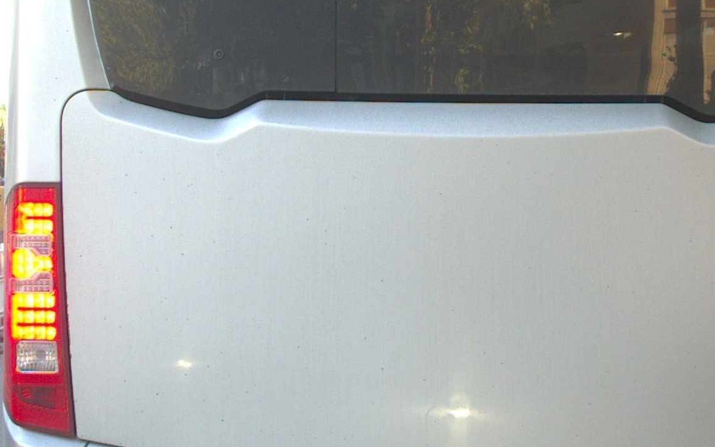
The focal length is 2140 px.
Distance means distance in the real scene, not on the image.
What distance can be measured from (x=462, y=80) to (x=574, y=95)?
0.30m

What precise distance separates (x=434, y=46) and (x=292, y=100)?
406mm

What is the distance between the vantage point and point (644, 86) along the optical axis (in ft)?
18.7

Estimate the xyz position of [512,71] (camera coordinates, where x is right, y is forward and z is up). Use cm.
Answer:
(41, 568, 40)

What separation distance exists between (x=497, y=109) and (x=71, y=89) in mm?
1142

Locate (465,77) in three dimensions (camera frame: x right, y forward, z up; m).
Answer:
(0.29, 5.68, 0.39)

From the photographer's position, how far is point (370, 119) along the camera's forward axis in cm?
573

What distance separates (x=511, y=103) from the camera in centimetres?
569

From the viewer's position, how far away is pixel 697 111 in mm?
5720

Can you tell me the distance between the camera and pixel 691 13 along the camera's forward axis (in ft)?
18.6

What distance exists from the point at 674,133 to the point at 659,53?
0.71 feet

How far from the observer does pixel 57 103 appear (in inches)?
225

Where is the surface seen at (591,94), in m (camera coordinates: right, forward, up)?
(0.62, 5.70, 0.34)

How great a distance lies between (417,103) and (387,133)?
0.12 m

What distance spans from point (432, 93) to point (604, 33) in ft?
1.59

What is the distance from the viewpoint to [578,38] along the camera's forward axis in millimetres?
5728

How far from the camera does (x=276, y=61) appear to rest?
18.7ft

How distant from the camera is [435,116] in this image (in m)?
5.67
